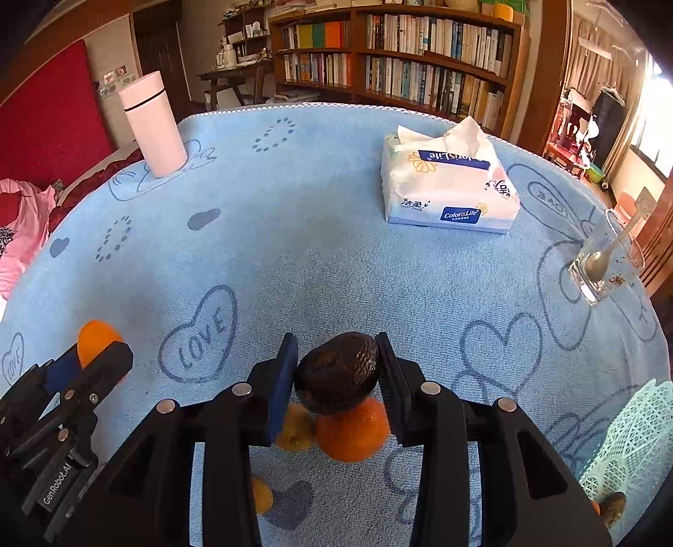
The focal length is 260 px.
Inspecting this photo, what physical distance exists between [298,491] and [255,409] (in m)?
0.089

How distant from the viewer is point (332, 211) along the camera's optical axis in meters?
0.229

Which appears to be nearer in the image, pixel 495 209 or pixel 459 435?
pixel 459 435

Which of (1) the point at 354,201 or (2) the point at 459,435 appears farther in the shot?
(1) the point at 354,201

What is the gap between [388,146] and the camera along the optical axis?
21.7 cm

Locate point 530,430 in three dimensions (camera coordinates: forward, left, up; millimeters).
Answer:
(49, -59, -46)

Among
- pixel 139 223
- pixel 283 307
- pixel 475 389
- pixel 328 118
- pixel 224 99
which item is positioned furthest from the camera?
pixel 224 99

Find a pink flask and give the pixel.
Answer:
[152, 124]

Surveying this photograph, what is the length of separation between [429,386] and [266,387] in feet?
0.178

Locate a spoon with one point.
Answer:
(606, 265)

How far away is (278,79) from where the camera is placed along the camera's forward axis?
1.497 meters

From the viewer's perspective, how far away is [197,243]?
0.213 m

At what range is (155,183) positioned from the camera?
0.942 ft

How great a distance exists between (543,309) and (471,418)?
0.160m

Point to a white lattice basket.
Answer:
(627,442)

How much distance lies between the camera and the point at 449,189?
0.188 metres

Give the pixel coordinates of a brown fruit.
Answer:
(612,507)

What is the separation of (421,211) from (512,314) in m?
0.111

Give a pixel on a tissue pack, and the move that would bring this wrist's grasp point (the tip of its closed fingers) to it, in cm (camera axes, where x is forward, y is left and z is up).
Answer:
[446,189], offset (5.9, -9.1, 10.6)

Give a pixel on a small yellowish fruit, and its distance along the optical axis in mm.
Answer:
(297, 431), 115 mm

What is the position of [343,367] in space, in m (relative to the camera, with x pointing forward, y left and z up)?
(0.097, -0.004, -0.036)

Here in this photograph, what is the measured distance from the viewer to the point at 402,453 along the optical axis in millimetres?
121

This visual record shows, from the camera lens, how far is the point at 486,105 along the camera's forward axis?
2.434 ft
